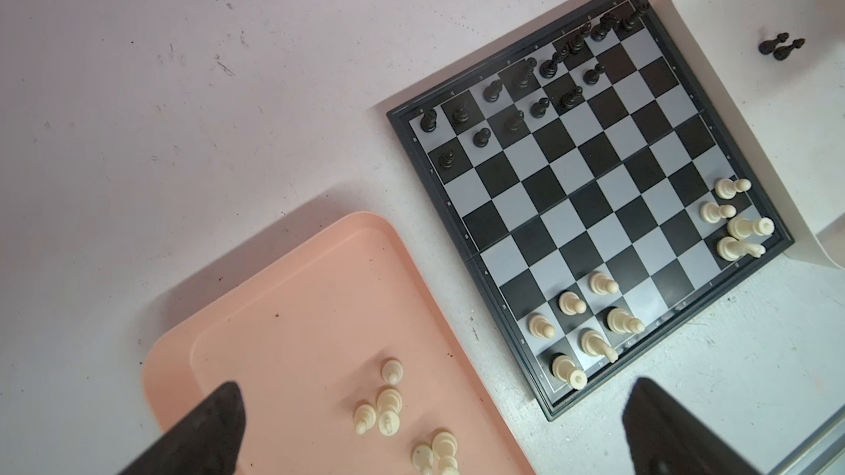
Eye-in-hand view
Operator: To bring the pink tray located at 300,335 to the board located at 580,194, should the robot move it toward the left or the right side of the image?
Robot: right
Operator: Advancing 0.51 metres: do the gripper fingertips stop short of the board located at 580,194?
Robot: no
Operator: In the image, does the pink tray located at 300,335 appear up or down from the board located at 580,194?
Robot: down
